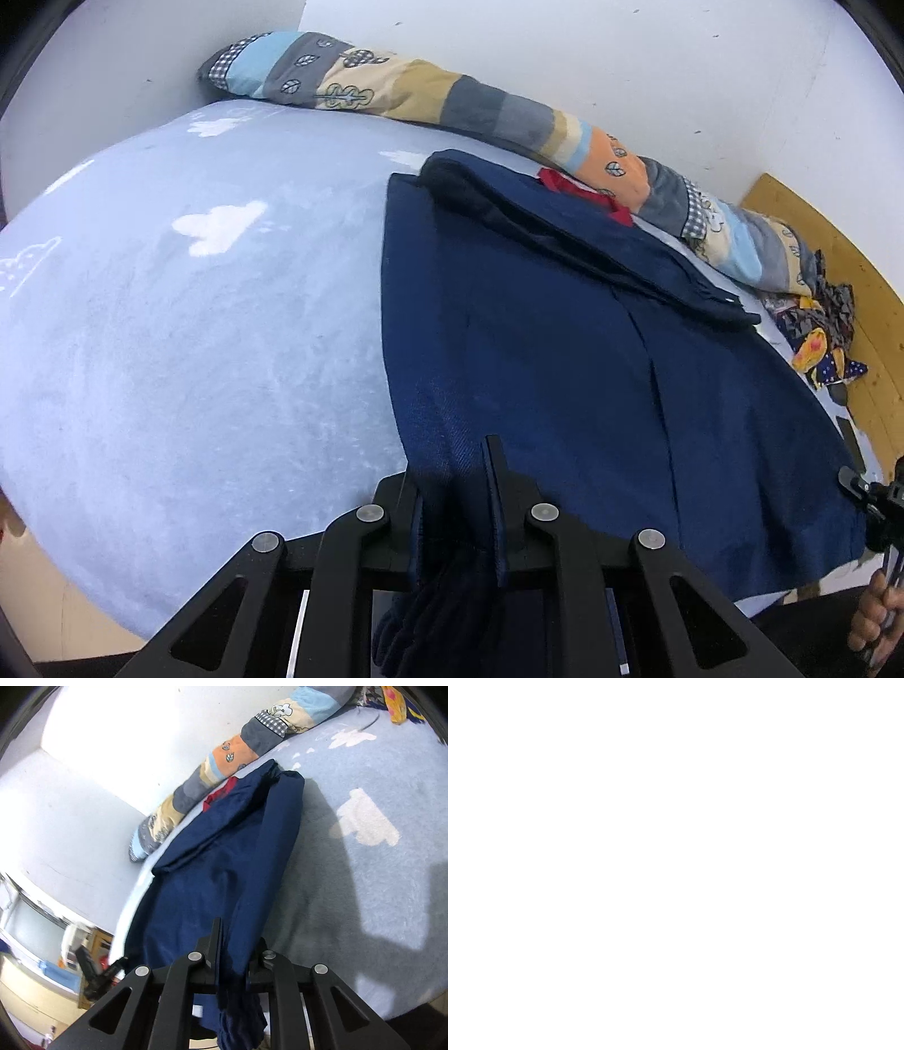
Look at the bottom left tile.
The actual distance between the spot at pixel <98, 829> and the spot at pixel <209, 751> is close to ninety-seven centimetres.
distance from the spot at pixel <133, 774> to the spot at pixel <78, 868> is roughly eighty-one centimetres
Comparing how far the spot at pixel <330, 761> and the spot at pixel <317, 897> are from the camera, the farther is the spot at pixel <330, 761>.
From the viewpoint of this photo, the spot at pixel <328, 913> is fourteen centimetres away.
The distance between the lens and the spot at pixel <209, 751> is ninety-four centimetres.
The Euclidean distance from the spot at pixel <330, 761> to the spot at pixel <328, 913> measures thirty centimetres.
